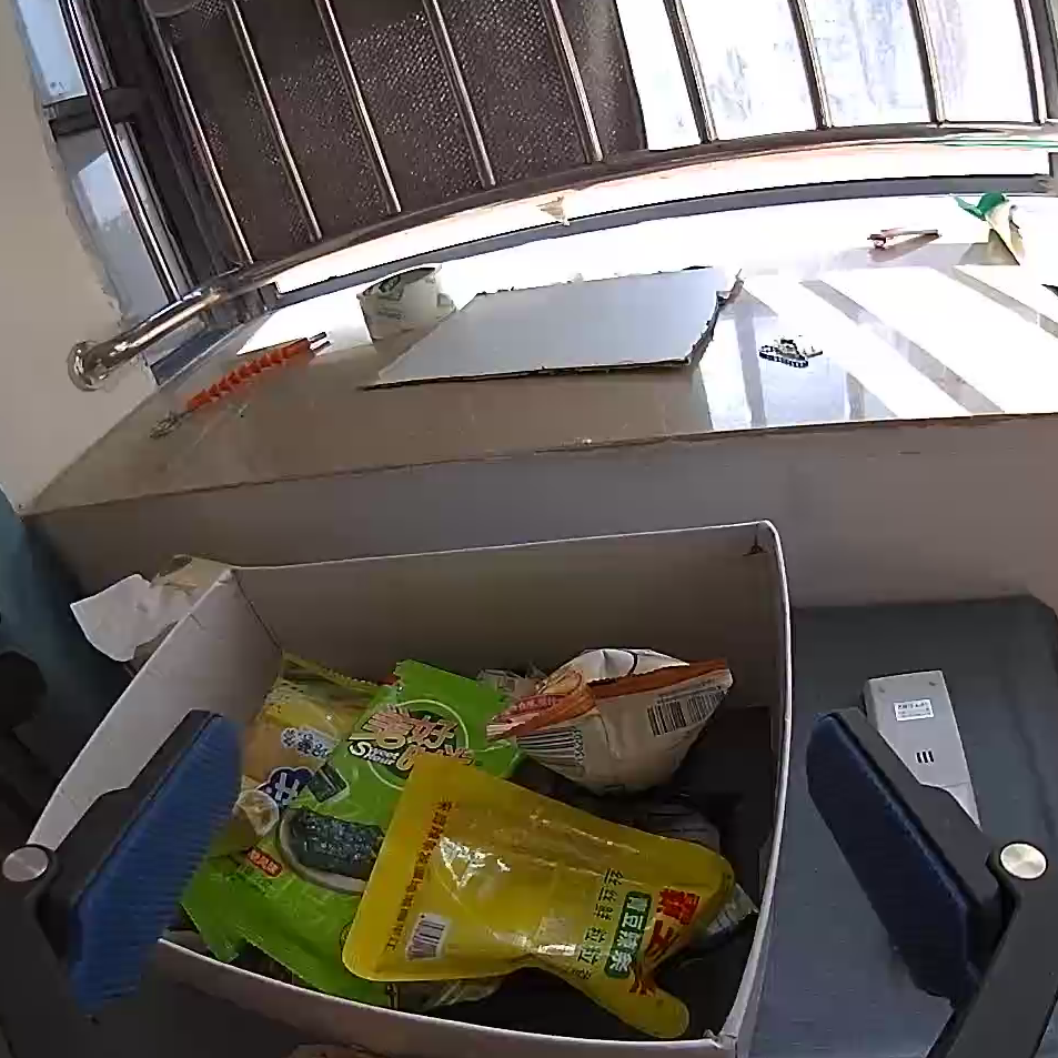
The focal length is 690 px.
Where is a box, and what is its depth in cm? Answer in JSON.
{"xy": [686, 593], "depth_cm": 29.1}
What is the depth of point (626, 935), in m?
0.191
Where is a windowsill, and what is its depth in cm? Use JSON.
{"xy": [933, 332], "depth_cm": 36.6}
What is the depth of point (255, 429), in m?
0.552
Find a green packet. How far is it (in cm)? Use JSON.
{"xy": [292, 893], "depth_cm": 21.5}
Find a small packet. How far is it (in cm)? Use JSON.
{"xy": [618, 717], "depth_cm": 20.9}
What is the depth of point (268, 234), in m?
0.837
